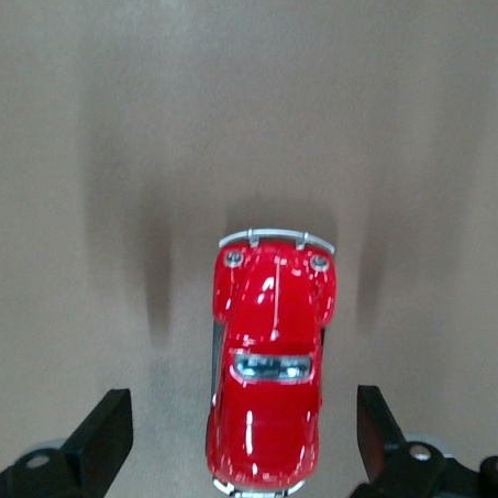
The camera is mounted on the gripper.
The distance from the camera to the toy seen at (267, 367) is 148 mm.
In the left-right direction, the toy seen at (267, 367) is displaced from the claw by 9 mm to the right.
To aim directly at the toy seen at (267, 367), the end effector must shift, in its own camera frame, up.
